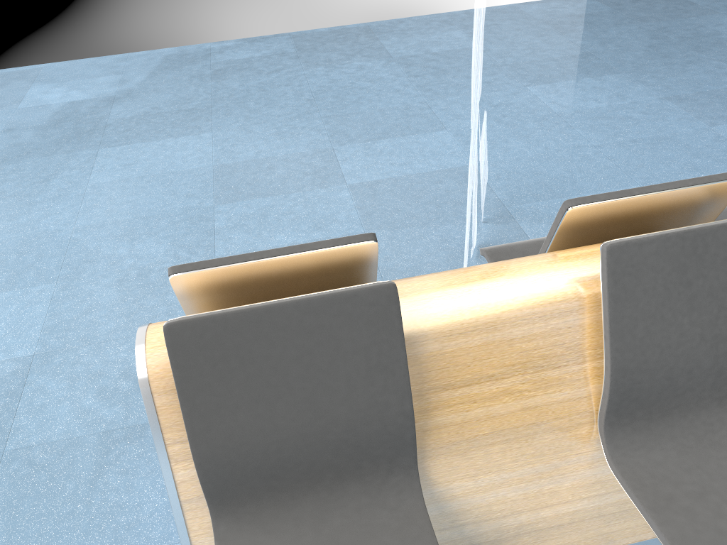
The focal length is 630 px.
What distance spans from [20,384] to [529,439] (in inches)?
76.4

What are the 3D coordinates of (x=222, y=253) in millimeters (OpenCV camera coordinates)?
(-683, -91, 3052)

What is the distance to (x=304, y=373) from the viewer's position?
52.9 inches

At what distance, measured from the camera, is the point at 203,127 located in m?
4.29

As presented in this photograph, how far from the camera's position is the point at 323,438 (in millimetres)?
1391

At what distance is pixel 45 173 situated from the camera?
388 cm

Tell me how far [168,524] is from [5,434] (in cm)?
78

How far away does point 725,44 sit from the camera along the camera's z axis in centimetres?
488

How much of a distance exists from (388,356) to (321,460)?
11.4 inches

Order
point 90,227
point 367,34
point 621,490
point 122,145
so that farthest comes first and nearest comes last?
point 367,34 → point 122,145 → point 90,227 → point 621,490

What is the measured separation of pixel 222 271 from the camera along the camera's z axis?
145 centimetres

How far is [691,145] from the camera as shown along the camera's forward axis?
3.61m

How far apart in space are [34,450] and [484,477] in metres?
1.56

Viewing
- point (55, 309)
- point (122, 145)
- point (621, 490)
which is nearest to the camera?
point (621, 490)

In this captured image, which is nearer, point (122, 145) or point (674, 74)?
point (122, 145)

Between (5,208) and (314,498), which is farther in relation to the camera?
(5,208)

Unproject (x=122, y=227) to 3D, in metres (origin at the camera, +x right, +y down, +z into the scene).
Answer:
(-1.27, -0.24, 3.31)

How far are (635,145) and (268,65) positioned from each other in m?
3.00

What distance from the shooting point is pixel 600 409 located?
1.55 meters

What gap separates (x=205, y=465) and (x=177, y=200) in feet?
7.85

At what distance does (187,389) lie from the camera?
1312 millimetres

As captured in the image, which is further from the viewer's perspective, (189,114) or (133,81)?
(133,81)

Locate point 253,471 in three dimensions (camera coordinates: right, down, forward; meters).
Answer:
(-0.24, 0.44, 1.40)
